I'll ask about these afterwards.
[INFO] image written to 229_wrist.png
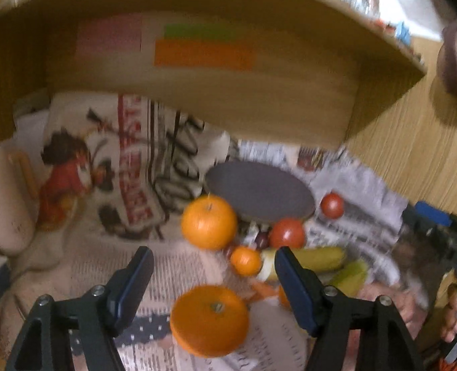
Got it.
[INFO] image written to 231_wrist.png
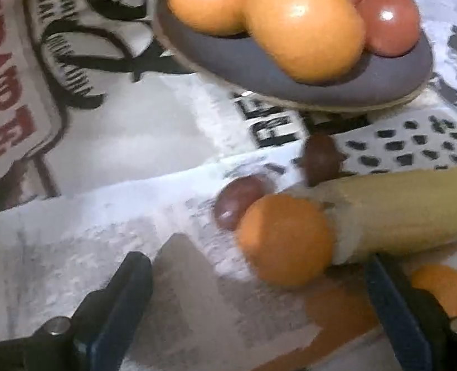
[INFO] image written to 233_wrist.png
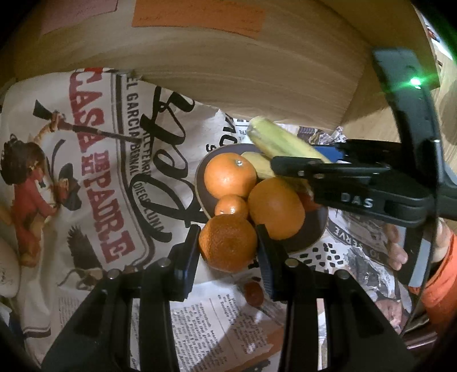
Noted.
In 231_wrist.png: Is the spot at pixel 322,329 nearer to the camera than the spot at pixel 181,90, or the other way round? spot at pixel 322,329
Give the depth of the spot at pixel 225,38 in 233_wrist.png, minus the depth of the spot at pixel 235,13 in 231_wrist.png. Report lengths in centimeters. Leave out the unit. 2.8
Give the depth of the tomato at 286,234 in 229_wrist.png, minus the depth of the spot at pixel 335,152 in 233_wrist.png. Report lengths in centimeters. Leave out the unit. 8.1
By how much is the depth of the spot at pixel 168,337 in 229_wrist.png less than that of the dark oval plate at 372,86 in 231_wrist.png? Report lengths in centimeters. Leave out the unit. 5.3
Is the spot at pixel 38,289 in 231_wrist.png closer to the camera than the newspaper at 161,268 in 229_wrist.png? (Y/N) Y
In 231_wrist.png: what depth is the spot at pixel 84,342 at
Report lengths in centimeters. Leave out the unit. 7.0
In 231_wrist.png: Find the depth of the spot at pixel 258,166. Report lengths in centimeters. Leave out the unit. 16.2
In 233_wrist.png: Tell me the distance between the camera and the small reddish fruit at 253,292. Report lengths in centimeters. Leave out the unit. 15.3
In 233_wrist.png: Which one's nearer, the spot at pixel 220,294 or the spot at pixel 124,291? spot at pixel 124,291
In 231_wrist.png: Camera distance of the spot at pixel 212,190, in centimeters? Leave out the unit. 15.4
